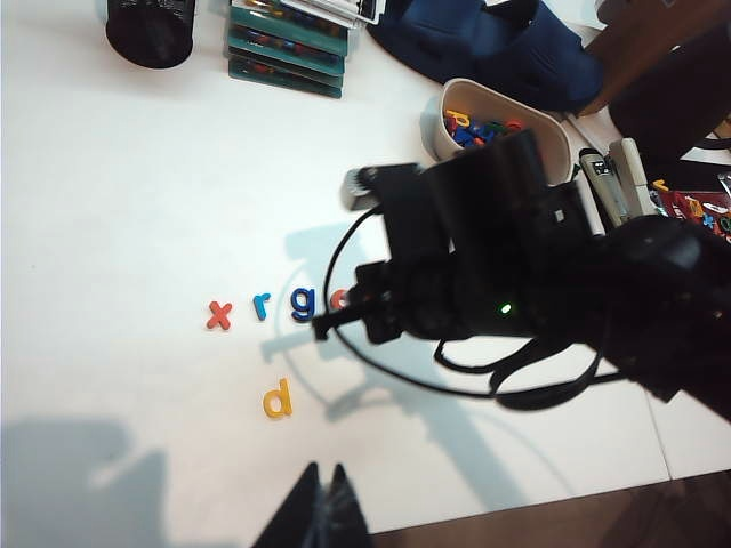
The distance from the camera to point x=74, y=65 is 50.7 cm.
The distance between the camera and point x=169, y=67 comes out to 54.6 cm.
Measured from the camera, point x=364, y=184 is 35.2 cm away.
Looking through the camera, point x=209, y=352 is about 45.1 cm away.
Point x=616, y=61 appears at a camera distance of 69.5 cm.
